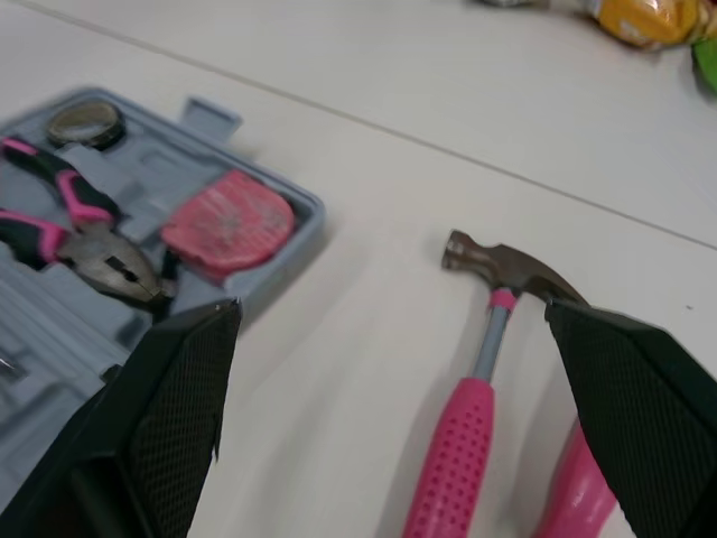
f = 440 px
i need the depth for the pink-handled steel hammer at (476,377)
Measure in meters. 0.183
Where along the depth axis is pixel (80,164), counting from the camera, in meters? 0.242
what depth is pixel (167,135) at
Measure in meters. 0.258
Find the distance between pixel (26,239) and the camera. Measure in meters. 0.202
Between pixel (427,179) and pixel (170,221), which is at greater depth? pixel (427,179)
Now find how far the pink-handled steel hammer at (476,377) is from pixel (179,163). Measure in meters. 0.197
